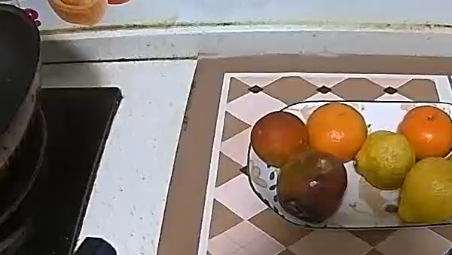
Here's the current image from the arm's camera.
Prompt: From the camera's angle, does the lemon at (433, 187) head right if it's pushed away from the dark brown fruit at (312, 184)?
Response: yes

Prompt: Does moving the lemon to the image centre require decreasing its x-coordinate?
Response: yes

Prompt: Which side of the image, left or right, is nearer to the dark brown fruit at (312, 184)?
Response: right

